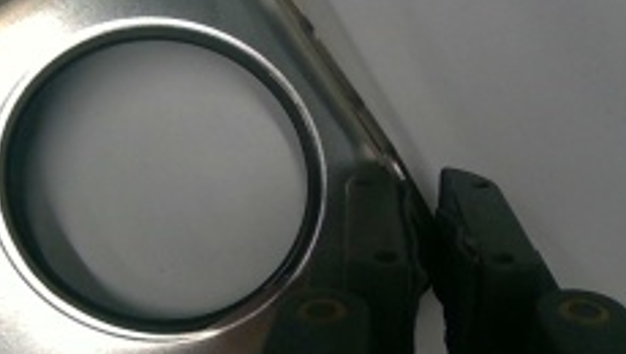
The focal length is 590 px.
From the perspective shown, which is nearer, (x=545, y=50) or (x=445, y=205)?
(x=445, y=205)

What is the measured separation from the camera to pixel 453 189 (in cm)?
8.8

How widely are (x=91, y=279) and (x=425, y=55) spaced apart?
0.228ft

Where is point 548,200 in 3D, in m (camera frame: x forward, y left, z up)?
(0.111, -0.046, -0.004)

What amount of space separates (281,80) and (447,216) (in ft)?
0.11

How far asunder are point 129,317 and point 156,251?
0.037ft

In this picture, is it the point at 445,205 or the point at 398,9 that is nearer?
the point at 445,205

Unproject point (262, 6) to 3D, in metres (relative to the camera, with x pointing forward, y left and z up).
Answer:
(0.091, 0.007, 0.026)

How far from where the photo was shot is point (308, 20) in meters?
0.10

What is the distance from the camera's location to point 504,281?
0.07 meters

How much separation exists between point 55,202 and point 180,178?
0.76 inches

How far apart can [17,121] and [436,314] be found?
0.232 feet

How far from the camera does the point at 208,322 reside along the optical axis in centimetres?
9.5

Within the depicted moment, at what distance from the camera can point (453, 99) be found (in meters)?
0.11

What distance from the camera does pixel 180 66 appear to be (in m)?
0.09

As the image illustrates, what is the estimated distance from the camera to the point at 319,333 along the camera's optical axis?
0.06 m

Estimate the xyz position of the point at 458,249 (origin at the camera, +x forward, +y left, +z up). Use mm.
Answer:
(79, -20, -10)

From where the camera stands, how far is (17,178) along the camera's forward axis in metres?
0.09

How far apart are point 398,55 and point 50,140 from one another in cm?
6.1

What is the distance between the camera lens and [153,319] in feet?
0.32
